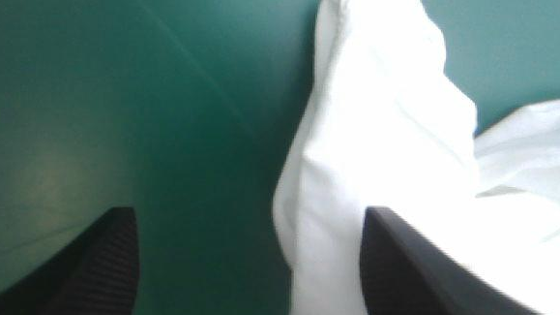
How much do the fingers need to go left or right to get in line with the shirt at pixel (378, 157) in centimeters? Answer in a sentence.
Relative to the jaws, the side-to-side position of the shirt at pixel (378, 157) is 3.7 centimeters right.
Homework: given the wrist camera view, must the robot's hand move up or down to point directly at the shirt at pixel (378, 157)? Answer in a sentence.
Pointing the TCP at the shirt at pixel (378, 157) means moving it in the image up.
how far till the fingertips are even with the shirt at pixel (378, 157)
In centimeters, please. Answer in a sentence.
In the pointing direction, the distance still to close between the jaws and the shirt at pixel (378, 157) is 2.5 centimeters.
